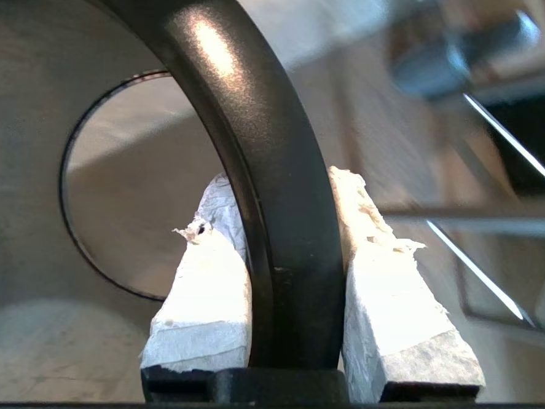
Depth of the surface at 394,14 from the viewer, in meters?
The depth is 1.078 m.
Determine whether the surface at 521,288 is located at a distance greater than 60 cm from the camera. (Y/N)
Y.
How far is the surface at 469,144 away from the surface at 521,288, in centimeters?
That's roughly 46.7 cm.
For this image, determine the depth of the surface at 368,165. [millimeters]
It's roughly 983 mm from the lens.
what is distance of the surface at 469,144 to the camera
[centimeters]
115.1 cm from the camera.
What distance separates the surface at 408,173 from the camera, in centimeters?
104.0 cm, roughly.
